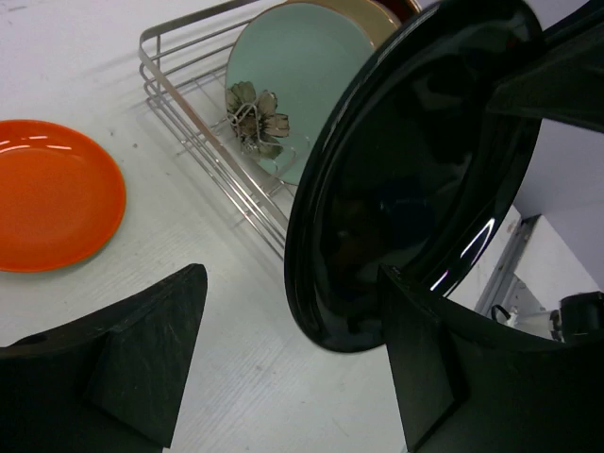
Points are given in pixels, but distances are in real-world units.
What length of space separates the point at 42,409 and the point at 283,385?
1.246 feet

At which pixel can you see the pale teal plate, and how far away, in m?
(293,85), 0.411 m

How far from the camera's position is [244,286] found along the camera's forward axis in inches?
16.74

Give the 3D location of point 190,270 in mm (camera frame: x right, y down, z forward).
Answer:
(-42, 14, 135)

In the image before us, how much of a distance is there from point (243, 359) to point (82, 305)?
0.167 meters

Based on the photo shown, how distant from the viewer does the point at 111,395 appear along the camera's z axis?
0.079 metres

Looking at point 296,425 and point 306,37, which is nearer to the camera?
point 306,37

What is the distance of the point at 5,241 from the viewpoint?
0.321m

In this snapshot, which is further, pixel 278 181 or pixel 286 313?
pixel 278 181

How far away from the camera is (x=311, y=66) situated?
0.391 m

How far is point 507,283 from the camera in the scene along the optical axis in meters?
0.644

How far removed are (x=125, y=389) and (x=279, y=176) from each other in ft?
1.292

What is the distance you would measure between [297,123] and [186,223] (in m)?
0.172

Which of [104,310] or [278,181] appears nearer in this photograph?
[104,310]

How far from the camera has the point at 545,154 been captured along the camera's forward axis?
69.9cm

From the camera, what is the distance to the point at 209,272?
41.1cm

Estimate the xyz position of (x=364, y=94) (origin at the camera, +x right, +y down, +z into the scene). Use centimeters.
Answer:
(1.9, -4.3, 11.4)

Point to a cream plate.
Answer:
(363, 11)

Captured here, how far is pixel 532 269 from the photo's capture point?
0.694m

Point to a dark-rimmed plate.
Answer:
(404, 8)
